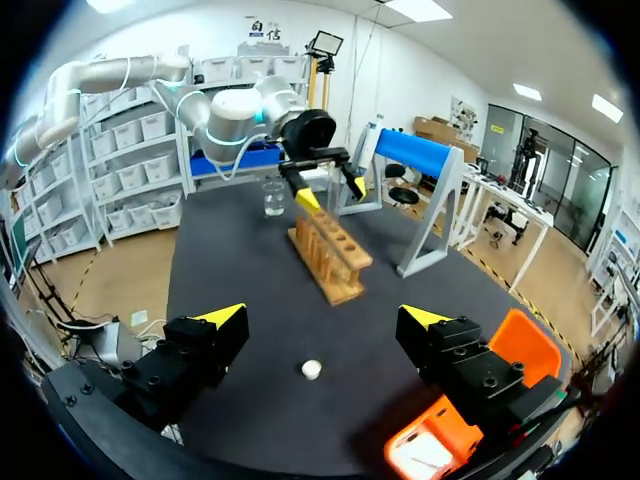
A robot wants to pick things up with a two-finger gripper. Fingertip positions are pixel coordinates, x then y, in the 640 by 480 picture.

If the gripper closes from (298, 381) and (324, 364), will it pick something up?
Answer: Yes

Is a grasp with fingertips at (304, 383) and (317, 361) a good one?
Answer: Yes

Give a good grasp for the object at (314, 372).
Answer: [[295, 372], [327, 372]]

